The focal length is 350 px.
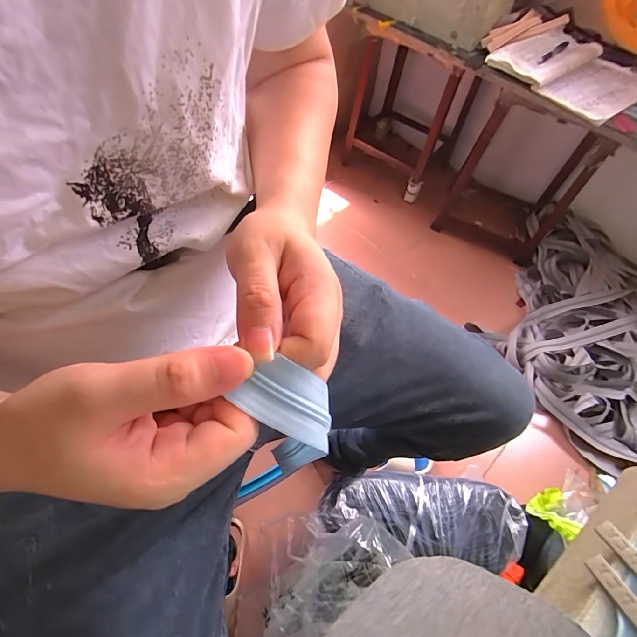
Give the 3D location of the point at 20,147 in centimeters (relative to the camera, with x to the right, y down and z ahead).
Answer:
(-15.5, -8.9, 17.8)

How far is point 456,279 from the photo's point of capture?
124.3 cm

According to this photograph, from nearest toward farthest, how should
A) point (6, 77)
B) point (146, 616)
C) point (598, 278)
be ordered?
1. point (6, 77)
2. point (146, 616)
3. point (598, 278)

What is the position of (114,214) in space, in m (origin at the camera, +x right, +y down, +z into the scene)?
(-0.131, -0.066, 0.222)

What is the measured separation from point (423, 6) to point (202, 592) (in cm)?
121.3

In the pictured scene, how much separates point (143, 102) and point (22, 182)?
0.262ft

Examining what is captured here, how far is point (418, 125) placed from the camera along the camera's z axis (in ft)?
4.01

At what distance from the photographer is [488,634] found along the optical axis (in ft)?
0.53

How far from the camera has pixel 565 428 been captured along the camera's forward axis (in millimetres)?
936

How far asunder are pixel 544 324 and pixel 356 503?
2.547 ft

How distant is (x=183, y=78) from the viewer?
0.676 feet

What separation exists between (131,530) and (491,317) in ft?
3.65

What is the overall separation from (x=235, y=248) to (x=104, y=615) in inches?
12.14

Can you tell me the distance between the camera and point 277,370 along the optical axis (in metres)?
0.17

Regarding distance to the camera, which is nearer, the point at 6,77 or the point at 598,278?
the point at 6,77

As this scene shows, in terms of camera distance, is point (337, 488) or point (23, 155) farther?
point (337, 488)

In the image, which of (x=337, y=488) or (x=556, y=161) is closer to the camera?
(x=337, y=488)

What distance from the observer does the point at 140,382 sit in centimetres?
14.2

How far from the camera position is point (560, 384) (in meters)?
0.96

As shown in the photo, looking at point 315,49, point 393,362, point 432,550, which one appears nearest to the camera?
point 315,49

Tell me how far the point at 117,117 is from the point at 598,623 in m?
0.35

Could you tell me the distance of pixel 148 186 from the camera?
22.2cm

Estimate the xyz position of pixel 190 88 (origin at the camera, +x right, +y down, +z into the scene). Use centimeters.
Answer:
(-7.7, -13.6, 21.0)
